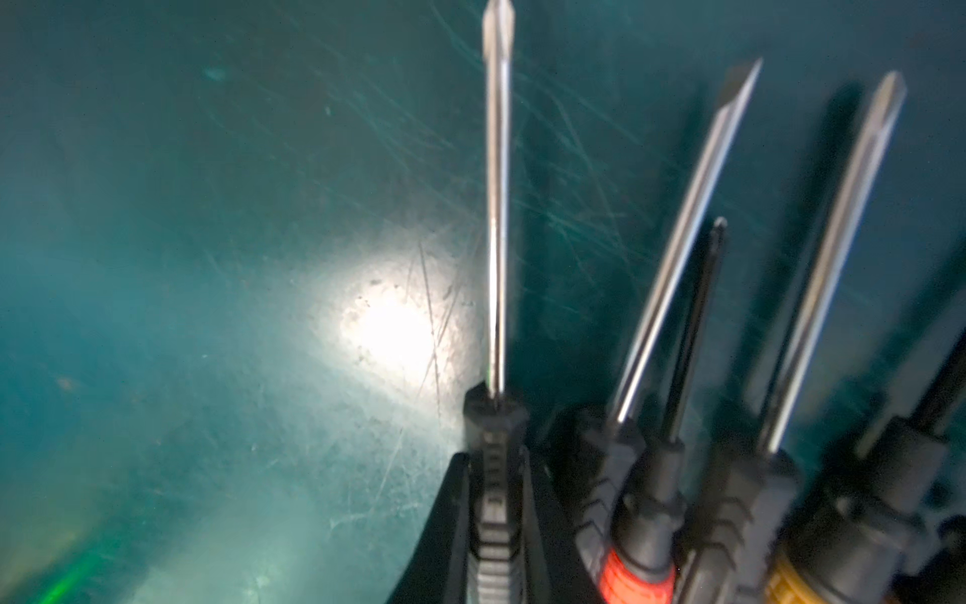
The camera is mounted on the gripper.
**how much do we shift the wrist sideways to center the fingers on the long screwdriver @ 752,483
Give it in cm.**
5.6 centimeters right.

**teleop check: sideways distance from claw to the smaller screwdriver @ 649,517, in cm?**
3.4 centimeters right.

